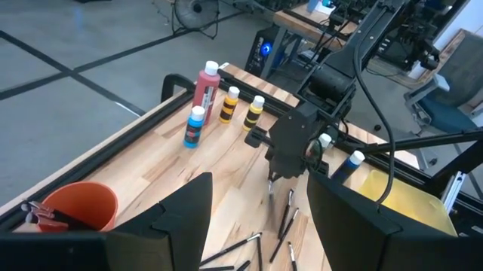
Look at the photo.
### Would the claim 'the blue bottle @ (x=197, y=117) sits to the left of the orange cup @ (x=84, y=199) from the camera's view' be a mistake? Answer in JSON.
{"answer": "yes"}

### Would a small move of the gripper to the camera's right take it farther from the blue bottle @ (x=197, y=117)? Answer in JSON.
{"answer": "yes"}

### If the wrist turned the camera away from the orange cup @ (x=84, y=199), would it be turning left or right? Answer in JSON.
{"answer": "right"}

